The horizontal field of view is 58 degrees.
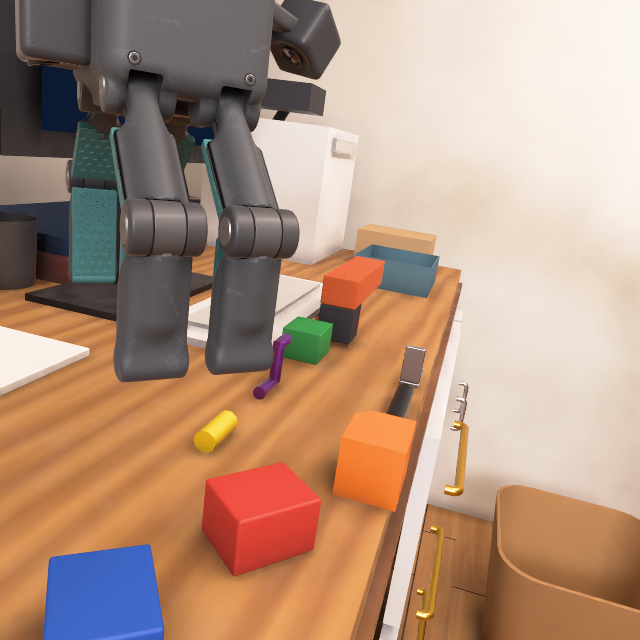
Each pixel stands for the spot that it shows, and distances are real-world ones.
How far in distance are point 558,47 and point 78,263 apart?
1535 mm

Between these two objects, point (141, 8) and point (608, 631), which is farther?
point (608, 631)

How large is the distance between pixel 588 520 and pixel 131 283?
1.491m

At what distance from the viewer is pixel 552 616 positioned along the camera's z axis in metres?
1.103

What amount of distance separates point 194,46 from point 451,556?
5.500 feet

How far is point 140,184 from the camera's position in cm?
16.7

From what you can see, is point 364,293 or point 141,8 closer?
point 141,8

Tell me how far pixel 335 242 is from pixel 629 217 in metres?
0.772

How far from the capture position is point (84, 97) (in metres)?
0.226

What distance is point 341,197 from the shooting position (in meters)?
1.475

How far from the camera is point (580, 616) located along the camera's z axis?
3.558 ft

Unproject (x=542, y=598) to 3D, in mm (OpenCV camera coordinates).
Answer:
(424, 531, 1095)

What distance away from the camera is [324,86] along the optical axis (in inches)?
64.59

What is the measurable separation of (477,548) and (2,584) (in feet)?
5.187

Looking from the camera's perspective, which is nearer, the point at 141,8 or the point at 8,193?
the point at 141,8

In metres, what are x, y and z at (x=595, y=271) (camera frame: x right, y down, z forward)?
(0.747, -0.132, 1.558)

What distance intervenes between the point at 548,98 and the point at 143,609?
1.568 metres

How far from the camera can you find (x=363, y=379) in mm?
689

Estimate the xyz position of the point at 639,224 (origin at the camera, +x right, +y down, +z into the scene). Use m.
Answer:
(0.835, -0.250, 1.502)

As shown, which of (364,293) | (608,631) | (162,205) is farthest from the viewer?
(608,631)

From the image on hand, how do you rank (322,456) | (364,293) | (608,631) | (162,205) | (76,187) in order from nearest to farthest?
1. (162,205)
2. (76,187)
3. (322,456)
4. (364,293)
5. (608,631)

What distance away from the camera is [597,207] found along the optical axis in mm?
1520

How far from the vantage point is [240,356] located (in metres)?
0.193
